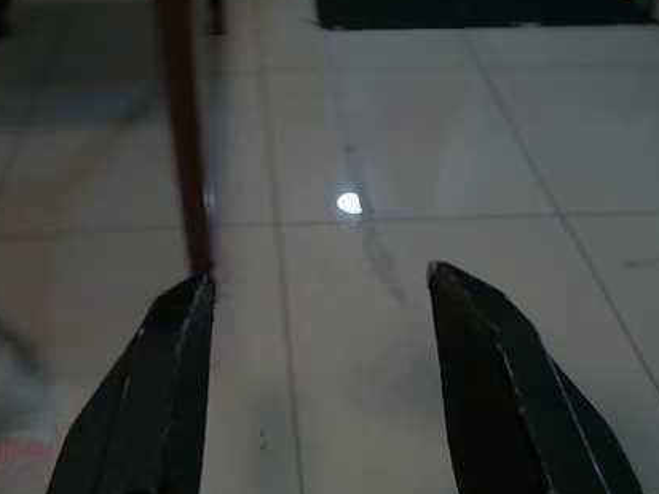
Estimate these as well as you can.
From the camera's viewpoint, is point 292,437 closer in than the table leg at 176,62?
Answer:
No.
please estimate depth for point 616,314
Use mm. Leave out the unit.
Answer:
1121
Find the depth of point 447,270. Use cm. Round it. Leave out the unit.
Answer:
11
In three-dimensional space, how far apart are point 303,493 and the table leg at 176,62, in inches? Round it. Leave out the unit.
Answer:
23
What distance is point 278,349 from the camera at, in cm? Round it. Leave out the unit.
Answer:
103
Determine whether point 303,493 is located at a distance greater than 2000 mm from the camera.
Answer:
No.
